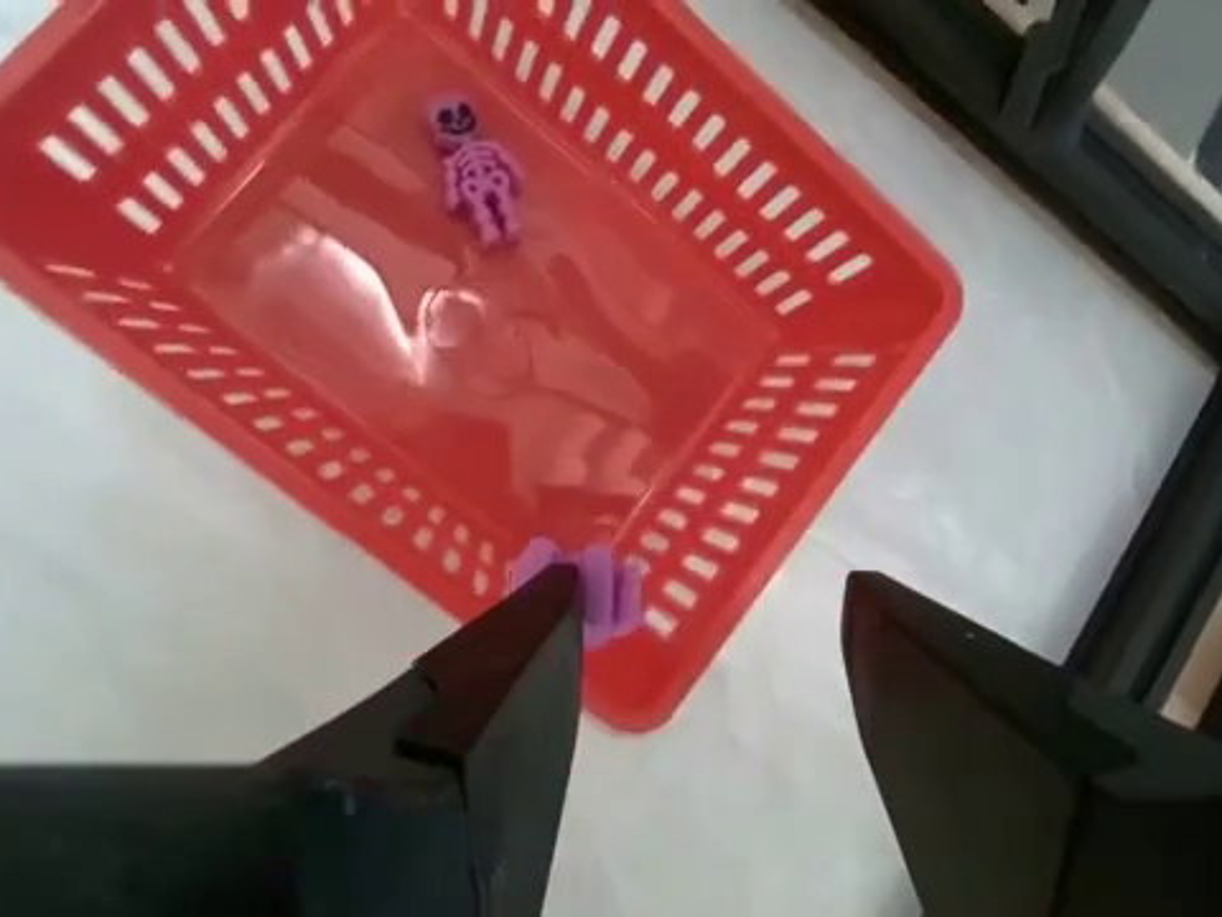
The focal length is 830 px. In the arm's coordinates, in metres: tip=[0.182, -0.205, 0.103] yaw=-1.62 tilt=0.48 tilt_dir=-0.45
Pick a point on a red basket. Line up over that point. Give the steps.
Red basket: pixel (627, 380)
Spot straight below the gripper: (591, 565)
Offset right in the picture ≈ 0.008 m
Offset up in the picture ≈ 0.047 m
Picture right, in the arm's axes = (cos(yaw), sin(yaw)) = (cos(-1.62), sin(-1.62)) = (-0.049, -0.999)
Picture up, in the arm's axes = (-sin(yaw), cos(yaw)) = (0.999, -0.049)
Move = offset right · picture right + offset up · picture up = 0.008 · (-0.049, -0.999) + 0.047 · (0.999, -0.049) = (0.047, -0.010) m
Target = tip + move = (0.182, -0.205) + (0.047, -0.010) = (0.229, -0.215) m
Distance to move = √(0.047² + (-0.010)²) = 0.048 m
Lined up before the move (within 0.02 m)? 0.048 ≥ 0.02, so no
